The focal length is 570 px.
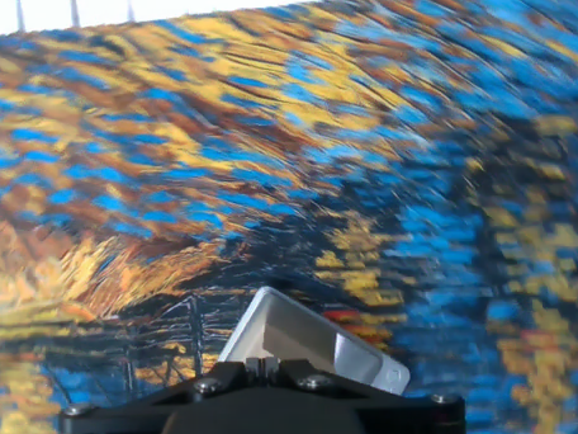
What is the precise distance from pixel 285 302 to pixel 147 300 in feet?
0.335

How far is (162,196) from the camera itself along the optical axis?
41.6 centimetres

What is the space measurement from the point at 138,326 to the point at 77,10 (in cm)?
23.2

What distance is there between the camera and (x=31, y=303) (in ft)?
1.379

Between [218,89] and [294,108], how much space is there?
5.7cm

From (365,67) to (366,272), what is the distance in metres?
0.148

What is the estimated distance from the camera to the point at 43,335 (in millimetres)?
423

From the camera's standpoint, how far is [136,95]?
1.343 ft

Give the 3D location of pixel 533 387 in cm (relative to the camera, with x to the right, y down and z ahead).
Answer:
(18.0, 12.6, 43.2)

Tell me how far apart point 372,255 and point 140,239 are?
17.1cm

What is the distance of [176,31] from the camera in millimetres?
407

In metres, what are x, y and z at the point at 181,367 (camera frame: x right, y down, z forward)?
(-0.080, 0.112, 0.428)

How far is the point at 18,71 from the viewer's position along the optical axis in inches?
15.97

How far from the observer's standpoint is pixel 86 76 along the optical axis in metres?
0.407

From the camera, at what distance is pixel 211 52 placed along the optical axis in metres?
0.409

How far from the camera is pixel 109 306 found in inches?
16.60

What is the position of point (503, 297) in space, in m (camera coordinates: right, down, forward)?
(0.157, 0.059, 0.426)

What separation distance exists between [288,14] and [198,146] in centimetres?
11.4
